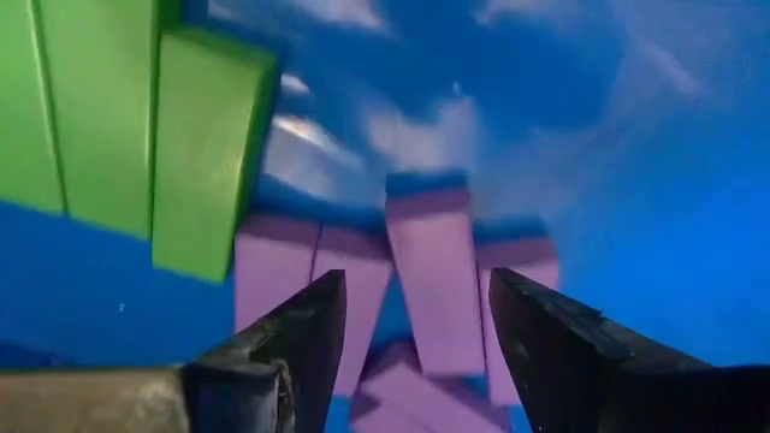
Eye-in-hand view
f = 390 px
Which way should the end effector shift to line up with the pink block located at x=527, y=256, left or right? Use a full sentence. Compared with the jaws, the pink block located at x=527, y=256 is off to the right.
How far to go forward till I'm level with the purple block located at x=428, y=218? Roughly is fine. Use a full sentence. Along the tool axis, the purple block located at x=428, y=218 sits beyond the tool tip by 0.02 meters.
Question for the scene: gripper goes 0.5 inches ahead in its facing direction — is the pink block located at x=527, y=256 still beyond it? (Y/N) Y
